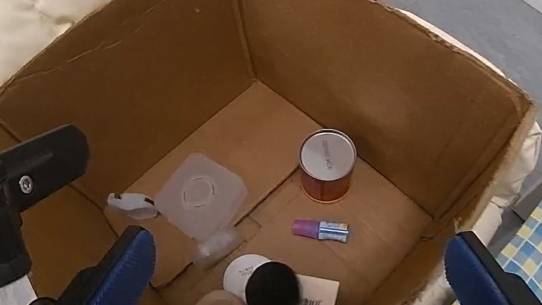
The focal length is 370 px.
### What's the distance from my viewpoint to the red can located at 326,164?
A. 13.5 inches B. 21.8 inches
A

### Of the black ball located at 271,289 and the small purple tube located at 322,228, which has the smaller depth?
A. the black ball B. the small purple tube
A

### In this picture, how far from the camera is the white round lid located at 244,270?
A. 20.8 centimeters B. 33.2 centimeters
B

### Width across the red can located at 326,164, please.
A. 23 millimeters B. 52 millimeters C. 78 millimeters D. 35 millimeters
B

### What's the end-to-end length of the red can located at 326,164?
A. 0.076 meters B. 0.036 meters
A

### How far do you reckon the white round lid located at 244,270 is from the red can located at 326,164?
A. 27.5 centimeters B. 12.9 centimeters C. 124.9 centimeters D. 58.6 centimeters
B

